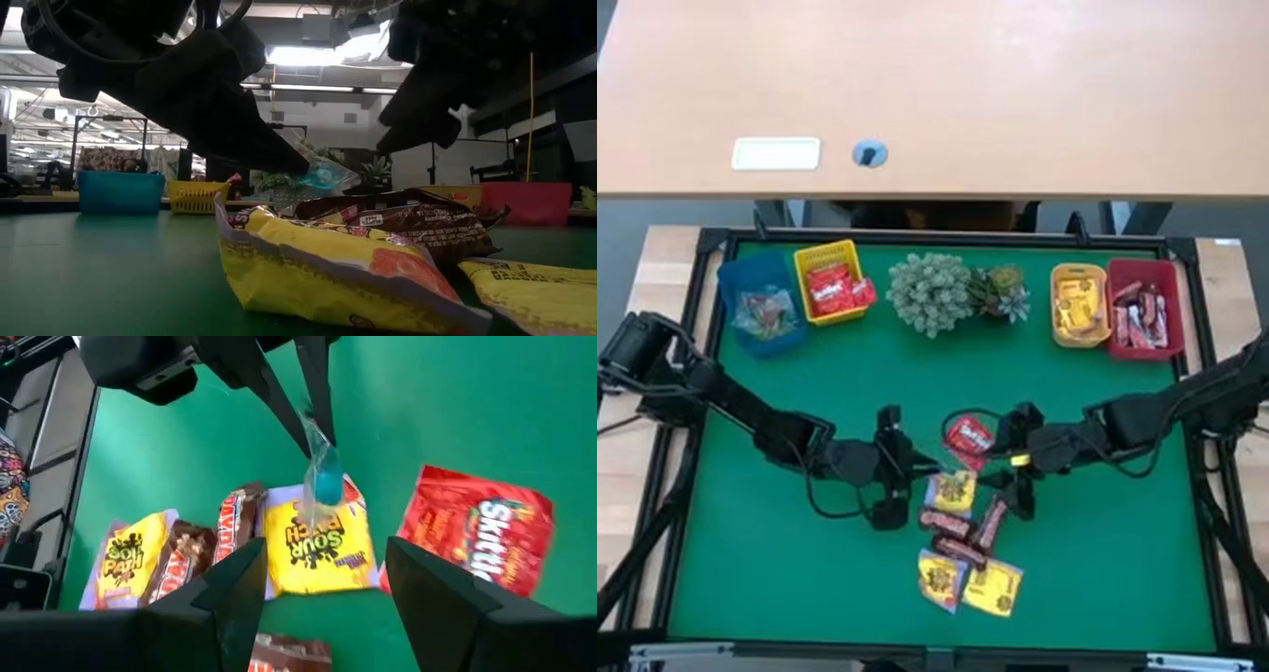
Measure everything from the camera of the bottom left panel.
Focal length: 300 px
Q1. How far off is the yellow Sour Patch packet seen at (313, 546) from whoever took this picture?
A. 20 cm
B. 10 cm
A1. A

